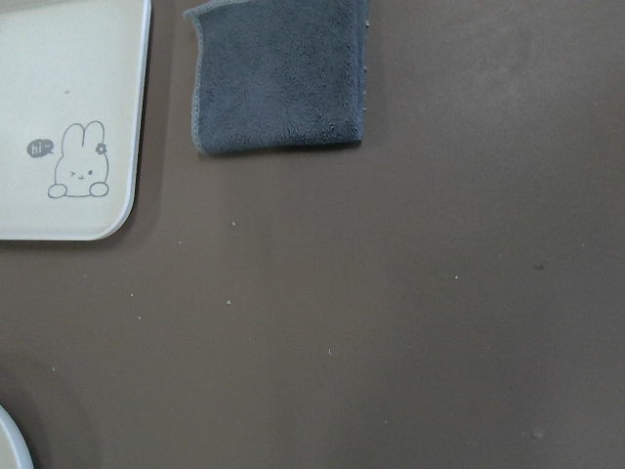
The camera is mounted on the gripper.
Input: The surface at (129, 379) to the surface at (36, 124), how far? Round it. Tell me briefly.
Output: ~23 cm
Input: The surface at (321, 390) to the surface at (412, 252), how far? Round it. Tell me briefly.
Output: ~11 cm
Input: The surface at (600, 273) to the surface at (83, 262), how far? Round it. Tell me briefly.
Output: ~36 cm
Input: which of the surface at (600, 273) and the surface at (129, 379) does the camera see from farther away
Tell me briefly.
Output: Farther: the surface at (129, 379)
